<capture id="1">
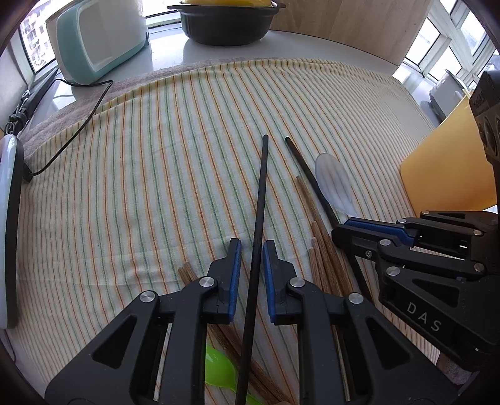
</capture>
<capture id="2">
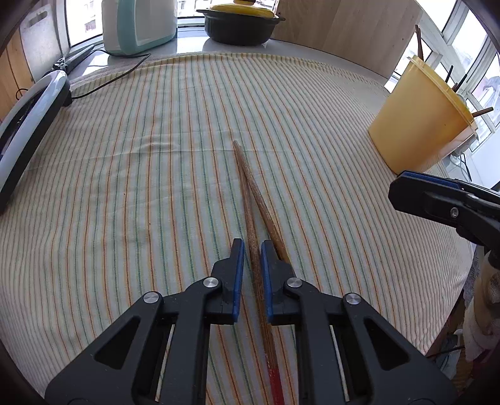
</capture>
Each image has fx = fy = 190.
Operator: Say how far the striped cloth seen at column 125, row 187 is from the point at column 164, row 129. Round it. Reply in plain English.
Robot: Straight-line distance, the striped cloth seen at column 125, row 187 to the point at column 164, row 129: 0.07 meters.
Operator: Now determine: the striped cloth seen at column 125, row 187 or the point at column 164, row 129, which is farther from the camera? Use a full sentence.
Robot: Between the striped cloth seen at column 125, row 187 and the point at column 164, row 129, the one lying at greater depth is the point at column 164, row 129.
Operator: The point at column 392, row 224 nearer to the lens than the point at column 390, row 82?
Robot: Yep
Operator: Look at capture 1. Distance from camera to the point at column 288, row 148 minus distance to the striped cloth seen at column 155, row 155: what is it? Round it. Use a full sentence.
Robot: Along the optical axis, the point at column 288, row 148 lies beyond the striped cloth seen at column 155, row 155 by 0.02 meters.
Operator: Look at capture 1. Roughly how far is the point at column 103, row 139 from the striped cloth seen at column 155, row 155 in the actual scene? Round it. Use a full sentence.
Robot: From the point at column 103, row 139 to the striped cloth seen at column 155, row 155 it is 0.07 meters.
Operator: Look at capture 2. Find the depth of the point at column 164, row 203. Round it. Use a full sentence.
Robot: The distance from the camera to the point at column 164, row 203 comes out to 0.13 meters.
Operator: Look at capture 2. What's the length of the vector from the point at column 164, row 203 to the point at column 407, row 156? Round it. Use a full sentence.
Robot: A straight line from the point at column 164, row 203 to the point at column 407, row 156 would be 0.27 meters long.
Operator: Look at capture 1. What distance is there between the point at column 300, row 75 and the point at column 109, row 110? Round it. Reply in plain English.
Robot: Straight-line distance, the point at column 300, row 75 to the point at column 109, row 110: 0.23 meters.
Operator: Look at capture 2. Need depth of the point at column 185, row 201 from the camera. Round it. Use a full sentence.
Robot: As far as I can tell, the point at column 185, row 201 is 0.13 meters from the camera.
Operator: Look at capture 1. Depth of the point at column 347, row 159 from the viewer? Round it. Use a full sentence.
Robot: Looking through the camera, the point at column 347, row 159 is about 0.17 meters away.
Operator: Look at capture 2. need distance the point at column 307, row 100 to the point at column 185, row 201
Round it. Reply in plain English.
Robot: Straight-line distance, the point at column 307, row 100 to the point at column 185, row 201: 0.21 meters.
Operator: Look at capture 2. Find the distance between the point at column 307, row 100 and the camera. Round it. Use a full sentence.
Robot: As far as I can tell, the point at column 307, row 100 is 0.23 meters from the camera.
